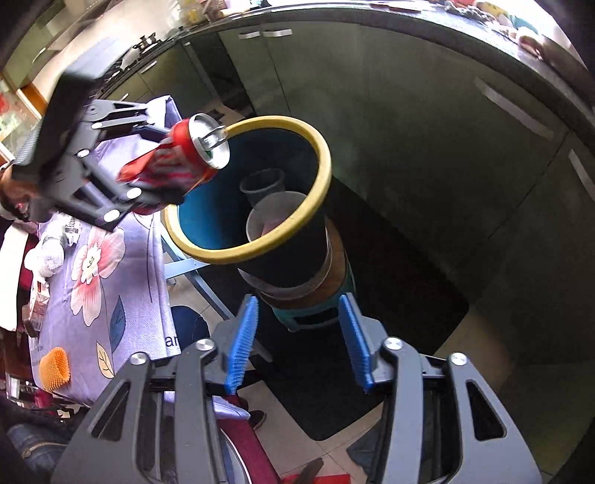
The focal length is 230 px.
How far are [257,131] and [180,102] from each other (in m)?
1.77

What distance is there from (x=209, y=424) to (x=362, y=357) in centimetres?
5.6

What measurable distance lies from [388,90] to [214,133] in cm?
40.4

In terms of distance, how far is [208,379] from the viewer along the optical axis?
2.45 inches

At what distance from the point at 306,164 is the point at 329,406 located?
790 mm

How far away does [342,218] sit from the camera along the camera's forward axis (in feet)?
3.10

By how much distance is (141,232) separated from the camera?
0.23 meters

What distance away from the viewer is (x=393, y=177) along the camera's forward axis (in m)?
0.60

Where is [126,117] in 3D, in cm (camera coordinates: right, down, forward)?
(-17.0, -13.0, 15.8)

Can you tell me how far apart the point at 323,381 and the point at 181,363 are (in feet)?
2.65

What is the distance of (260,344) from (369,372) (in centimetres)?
76.9

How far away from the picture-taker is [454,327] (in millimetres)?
667

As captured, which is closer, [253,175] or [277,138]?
[277,138]

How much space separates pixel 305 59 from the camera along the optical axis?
19.00 inches

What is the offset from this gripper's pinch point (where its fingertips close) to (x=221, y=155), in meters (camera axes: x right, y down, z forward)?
(-0.065, -0.115, 0.050)

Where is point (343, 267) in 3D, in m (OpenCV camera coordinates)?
(0.117, 0.052, 0.547)

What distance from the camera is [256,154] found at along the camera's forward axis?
355mm

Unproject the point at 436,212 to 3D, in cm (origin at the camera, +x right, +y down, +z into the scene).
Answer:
(38.0, -9.0, 53.0)

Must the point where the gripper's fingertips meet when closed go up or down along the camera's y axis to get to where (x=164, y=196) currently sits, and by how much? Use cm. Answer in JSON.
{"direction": "up", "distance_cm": 7.8}

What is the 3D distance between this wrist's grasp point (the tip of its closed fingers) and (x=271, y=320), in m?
0.78

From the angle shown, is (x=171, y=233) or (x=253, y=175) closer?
(x=171, y=233)

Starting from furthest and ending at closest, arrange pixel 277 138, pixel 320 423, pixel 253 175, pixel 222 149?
pixel 320 423
pixel 253 175
pixel 277 138
pixel 222 149

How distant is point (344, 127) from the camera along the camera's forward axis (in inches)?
24.43

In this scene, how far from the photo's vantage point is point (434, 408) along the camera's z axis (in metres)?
0.06

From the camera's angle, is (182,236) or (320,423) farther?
(320,423)

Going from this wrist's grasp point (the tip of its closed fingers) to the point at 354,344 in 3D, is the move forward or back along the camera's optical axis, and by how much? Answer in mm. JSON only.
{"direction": "back", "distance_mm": 45}

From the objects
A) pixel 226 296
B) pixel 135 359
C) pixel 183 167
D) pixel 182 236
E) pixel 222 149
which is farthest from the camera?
pixel 226 296
